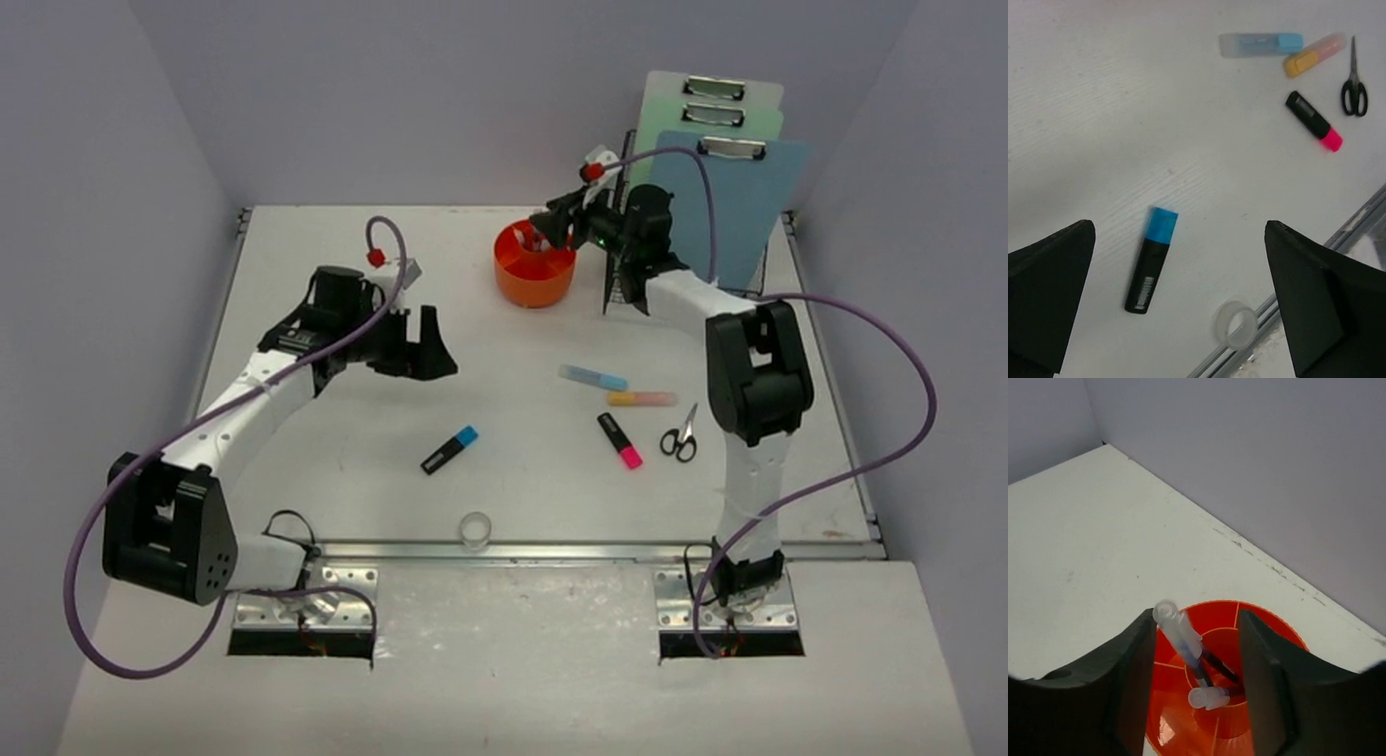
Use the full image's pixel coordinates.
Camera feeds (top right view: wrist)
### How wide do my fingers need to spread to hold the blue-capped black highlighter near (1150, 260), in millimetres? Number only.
25

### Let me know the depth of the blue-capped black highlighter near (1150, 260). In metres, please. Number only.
0.296

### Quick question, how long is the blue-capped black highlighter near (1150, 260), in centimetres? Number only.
10.4

